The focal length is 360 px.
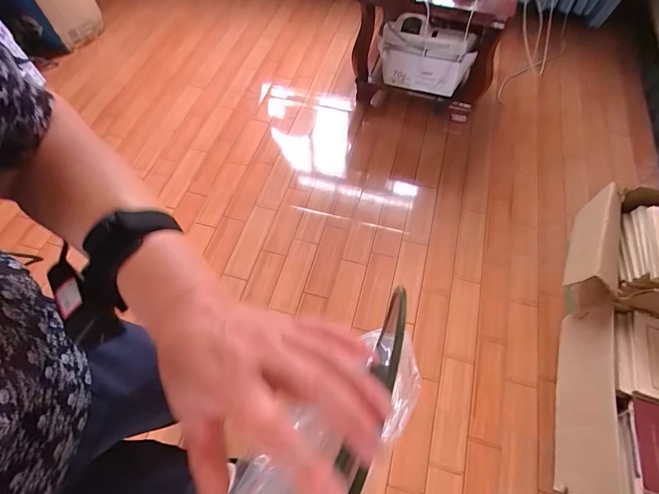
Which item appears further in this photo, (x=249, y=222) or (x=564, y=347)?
(x=249, y=222)

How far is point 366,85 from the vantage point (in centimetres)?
169.1

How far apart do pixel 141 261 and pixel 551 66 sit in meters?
2.38

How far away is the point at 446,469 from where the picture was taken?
998mm

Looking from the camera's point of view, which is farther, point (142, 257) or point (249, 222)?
point (249, 222)

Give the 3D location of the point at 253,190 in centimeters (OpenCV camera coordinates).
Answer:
(-33.6, -25.1, 159.1)

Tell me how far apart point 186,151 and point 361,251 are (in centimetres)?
94.3

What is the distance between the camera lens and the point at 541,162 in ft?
5.66

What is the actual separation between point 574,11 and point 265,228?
225.8cm

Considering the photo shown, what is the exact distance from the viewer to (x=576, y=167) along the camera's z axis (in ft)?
5.29

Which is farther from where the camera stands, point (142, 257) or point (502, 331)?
point (502, 331)

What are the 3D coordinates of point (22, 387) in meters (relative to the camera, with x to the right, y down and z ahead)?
(-0.228, 0.104, 0.266)

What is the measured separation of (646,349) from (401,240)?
797 millimetres

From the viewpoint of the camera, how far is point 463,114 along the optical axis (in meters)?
1.67

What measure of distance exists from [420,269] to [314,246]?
412 millimetres

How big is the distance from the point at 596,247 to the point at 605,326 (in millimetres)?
235

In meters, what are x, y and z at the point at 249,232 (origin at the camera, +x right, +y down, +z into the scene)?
(-0.327, -0.061, 1.456)

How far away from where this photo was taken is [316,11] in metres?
2.27

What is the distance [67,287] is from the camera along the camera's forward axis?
0.847 feet

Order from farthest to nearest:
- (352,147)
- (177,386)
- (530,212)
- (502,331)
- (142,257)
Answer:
(352,147), (530,212), (502,331), (142,257), (177,386)

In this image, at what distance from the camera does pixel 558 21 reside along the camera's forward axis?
2.22m

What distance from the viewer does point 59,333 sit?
369 mm

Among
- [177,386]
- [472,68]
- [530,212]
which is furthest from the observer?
[472,68]
